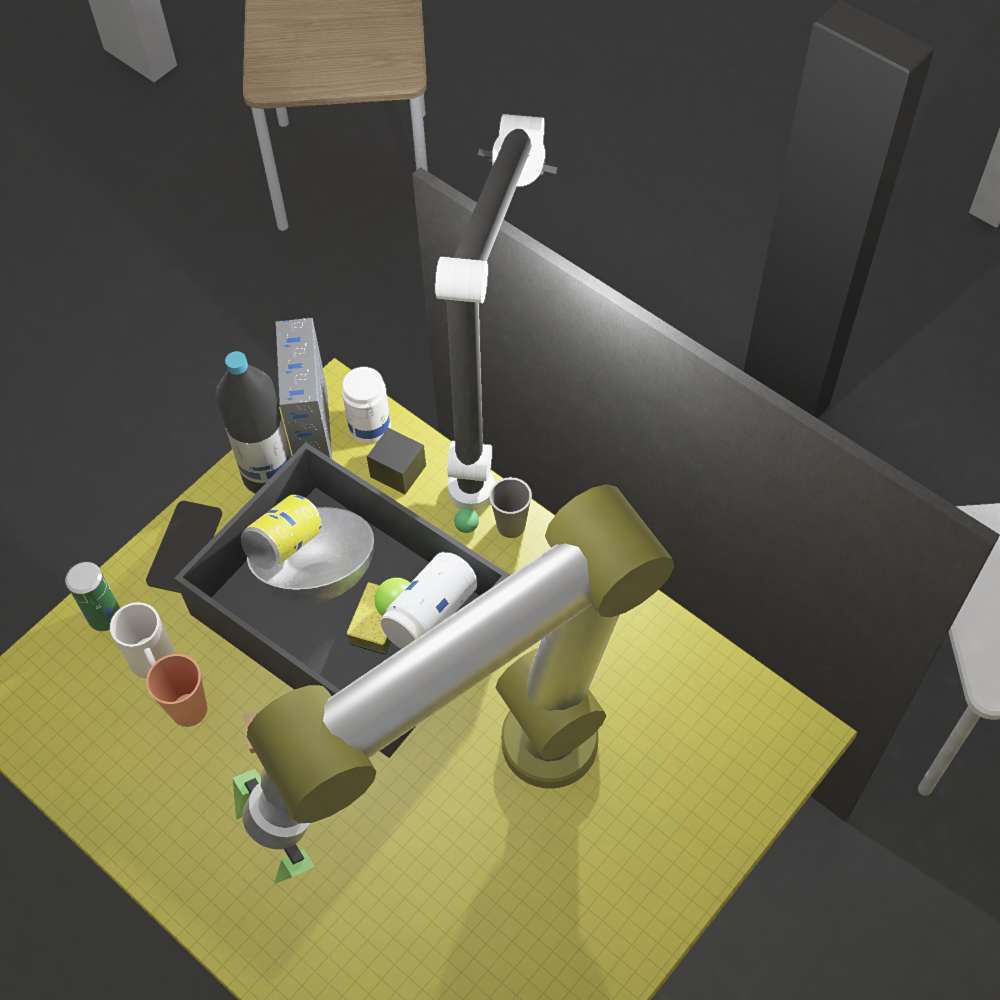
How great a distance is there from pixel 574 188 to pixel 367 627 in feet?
6.713

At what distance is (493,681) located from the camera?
2.239m

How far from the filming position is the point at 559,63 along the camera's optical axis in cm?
421.7

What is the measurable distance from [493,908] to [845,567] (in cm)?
78.7

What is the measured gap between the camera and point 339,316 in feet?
12.336

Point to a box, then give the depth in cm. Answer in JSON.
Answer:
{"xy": [396, 461], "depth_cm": 237.1}

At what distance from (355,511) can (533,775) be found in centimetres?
53.8

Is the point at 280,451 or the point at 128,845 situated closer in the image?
the point at 128,845

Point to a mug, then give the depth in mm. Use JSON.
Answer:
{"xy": [136, 631], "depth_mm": 2256}

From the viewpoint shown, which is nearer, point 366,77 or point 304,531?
point 304,531

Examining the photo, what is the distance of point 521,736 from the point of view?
2.148 meters

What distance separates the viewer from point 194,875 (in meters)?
2.094

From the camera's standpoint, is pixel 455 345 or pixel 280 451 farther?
pixel 280 451

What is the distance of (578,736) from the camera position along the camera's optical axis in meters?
2.043

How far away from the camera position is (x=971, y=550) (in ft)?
6.900

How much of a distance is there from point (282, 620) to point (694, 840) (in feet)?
2.322

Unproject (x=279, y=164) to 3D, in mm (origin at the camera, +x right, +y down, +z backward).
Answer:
(-600, -914, -4037)

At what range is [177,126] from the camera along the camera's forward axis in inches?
162.20

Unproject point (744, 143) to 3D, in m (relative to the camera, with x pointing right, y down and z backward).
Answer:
(0.667, -0.972, -4.041)
